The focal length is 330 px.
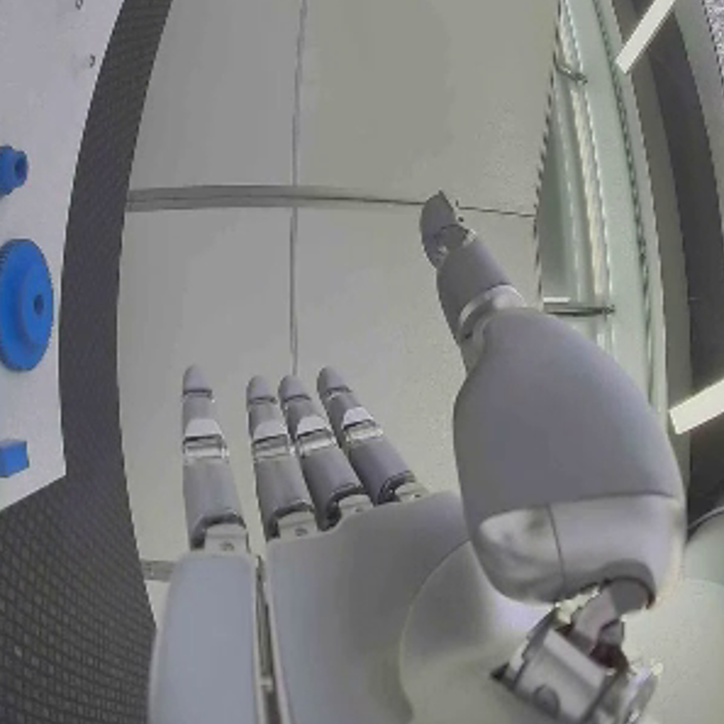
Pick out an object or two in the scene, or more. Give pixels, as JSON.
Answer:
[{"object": "disc", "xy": [18, 303]}]

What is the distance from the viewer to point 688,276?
1.292m

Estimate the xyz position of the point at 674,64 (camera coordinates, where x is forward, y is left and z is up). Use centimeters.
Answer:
(108.1, -194.1, 151.1)

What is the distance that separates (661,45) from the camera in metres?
1.110

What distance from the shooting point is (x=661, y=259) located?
1275mm

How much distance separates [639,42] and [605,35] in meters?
0.704

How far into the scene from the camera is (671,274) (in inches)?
50.76

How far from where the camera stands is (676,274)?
4.239ft

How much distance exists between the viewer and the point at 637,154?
1.294 m

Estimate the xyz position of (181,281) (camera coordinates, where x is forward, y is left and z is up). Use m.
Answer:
(0.721, 0.429, 0.136)

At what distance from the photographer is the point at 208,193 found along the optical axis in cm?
73.2

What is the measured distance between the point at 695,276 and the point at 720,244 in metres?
0.226

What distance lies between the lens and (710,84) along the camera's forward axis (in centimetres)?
89.2
